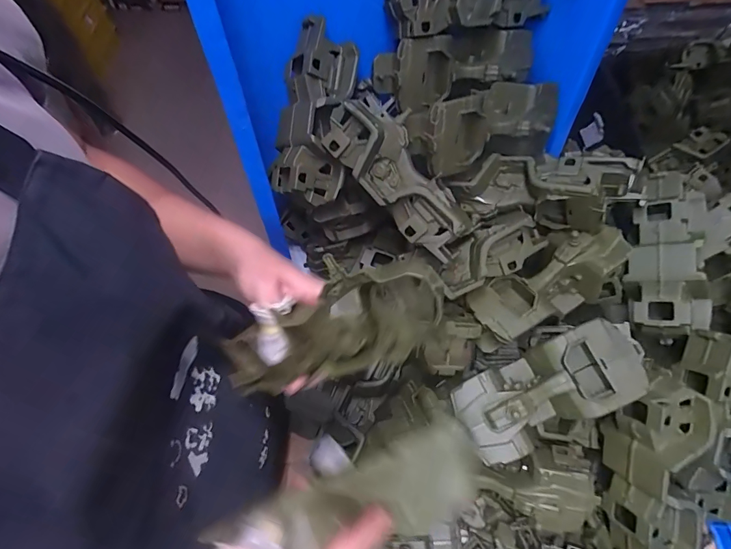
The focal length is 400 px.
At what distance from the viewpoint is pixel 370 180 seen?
1.305ft

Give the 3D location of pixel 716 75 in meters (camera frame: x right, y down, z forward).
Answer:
(0.727, -0.413, 0.823)

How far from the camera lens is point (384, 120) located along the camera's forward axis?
1.291 feet

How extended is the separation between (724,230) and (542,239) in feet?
0.788

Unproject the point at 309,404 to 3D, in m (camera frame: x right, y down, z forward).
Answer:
(-0.063, 0.148, 0.453)

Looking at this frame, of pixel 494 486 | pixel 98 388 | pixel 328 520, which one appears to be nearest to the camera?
pixel 98 388

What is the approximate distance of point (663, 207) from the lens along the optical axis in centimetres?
45.7

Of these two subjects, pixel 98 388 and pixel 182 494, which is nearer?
pixel 98 388

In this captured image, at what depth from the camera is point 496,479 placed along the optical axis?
16.03 inches

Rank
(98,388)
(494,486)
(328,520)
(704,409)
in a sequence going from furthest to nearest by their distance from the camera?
(494,486) > (704,409) > (328,520) > (98,388)

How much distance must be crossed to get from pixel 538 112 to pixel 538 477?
0.380m

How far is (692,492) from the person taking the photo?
38.7cm

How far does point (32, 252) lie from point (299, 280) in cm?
16.9

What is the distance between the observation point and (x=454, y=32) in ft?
1.426

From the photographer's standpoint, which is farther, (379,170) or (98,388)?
(379,170)

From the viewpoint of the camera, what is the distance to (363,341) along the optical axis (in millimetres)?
277

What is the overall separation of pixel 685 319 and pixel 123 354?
1.665 feet

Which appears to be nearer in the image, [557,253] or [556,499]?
[556,499]

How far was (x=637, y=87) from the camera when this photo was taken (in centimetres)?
80.2

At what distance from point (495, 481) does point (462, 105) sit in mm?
384

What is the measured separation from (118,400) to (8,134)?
128 millimetres

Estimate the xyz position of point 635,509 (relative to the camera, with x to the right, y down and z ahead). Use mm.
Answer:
(257, 224, 378)

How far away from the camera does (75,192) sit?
19.0cm
